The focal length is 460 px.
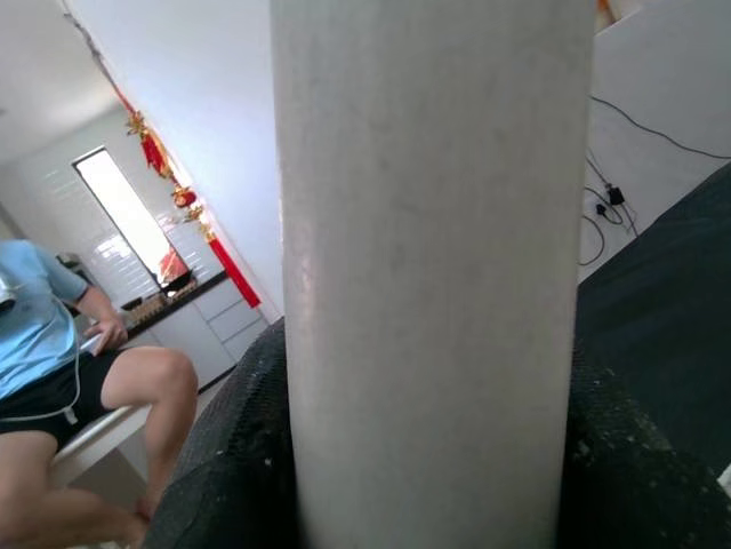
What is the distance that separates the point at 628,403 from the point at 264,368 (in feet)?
0.17

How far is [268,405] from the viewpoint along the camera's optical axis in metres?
0.06

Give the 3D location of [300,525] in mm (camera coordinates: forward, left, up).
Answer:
(63, 8, -34)

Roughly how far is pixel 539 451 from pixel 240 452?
0.04 m

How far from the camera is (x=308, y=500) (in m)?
0.06

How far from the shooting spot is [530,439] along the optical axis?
56 millimetres

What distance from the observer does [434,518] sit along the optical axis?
0.06 metres

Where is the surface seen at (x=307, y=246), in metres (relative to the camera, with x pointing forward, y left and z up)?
(0.057, 0.007, 0.003)

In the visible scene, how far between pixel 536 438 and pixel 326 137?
4.3cm

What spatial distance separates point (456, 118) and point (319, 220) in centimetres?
1.9

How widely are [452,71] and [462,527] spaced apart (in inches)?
2.06

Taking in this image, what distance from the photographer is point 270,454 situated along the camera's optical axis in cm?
6.0

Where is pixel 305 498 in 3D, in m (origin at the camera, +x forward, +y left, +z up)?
(0.061, 0.008, -0.029)

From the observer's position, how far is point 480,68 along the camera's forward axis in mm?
52

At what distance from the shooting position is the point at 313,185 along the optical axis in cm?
5.6

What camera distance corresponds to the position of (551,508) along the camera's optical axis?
6.0 centimetres

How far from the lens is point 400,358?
0.173 feet
